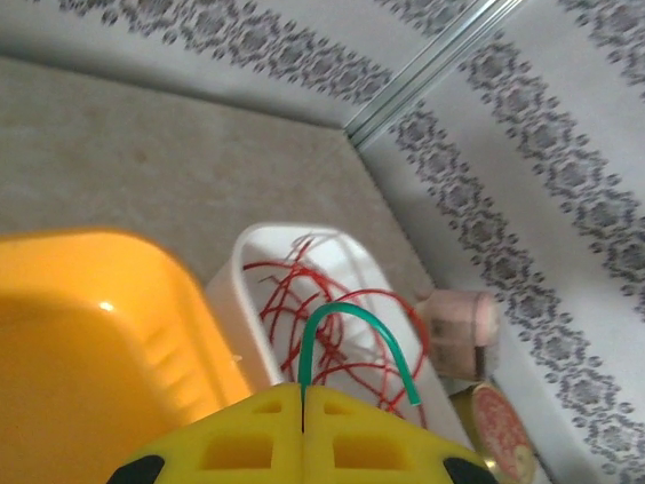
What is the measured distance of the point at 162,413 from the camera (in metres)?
0.256

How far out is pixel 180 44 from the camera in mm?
426

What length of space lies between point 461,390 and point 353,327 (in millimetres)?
154

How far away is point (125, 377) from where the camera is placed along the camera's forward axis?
253 millimetres

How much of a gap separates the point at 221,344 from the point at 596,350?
51.9cm

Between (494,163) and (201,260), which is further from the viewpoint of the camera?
(494,163)

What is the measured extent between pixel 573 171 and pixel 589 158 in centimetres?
2.2

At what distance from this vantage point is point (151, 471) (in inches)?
2.33

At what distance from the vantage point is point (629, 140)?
53.5 centimetres

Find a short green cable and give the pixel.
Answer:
(374, 323)

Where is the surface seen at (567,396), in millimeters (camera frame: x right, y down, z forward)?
(316, 199, 590)

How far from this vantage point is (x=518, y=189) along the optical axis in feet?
2.003

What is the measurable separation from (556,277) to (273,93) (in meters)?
0.430

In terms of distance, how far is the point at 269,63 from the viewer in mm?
513

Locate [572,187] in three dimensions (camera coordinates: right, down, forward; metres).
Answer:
(0.310, -0.068, 0.573)

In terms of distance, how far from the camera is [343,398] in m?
0.084

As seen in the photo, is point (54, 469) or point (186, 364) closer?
point (54, 469)

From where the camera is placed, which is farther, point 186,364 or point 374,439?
point 186,364
